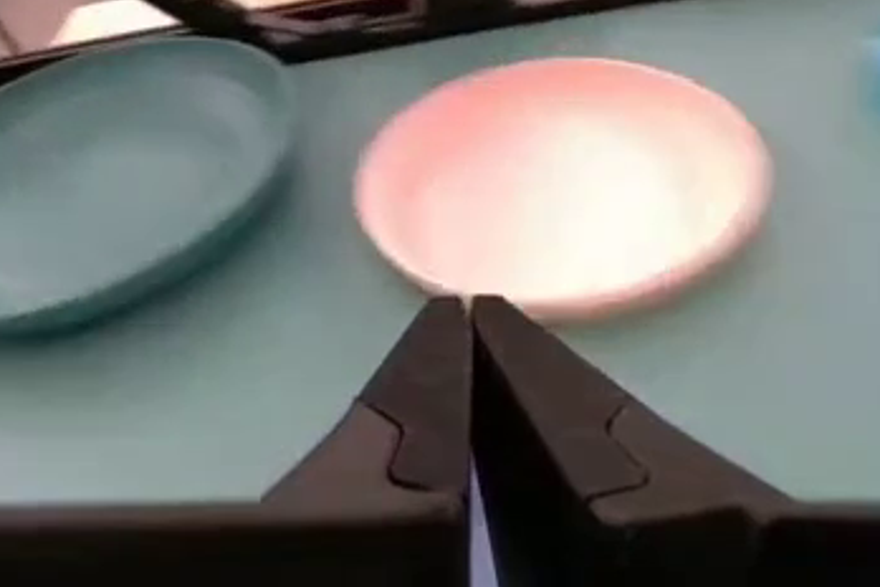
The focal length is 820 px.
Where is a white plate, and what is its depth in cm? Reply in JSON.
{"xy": [565, 180], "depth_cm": 40.8}
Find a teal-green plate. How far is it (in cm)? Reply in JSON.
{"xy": [67, 175], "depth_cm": 50.9}
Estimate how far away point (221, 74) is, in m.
0.525
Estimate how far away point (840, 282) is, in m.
0.329
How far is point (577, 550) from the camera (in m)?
0.062
